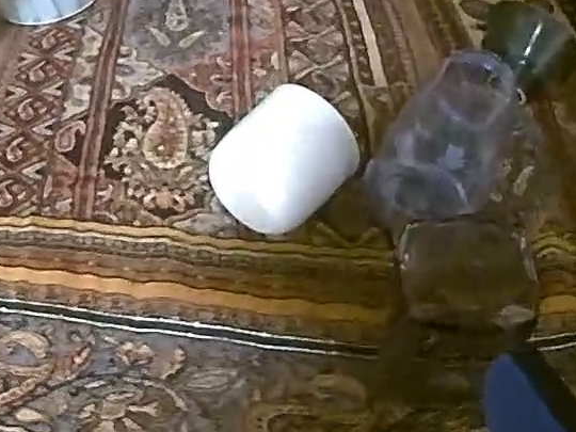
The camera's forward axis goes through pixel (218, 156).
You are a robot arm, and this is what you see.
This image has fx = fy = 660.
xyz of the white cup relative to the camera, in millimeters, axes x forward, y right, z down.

(350, 40, -7)

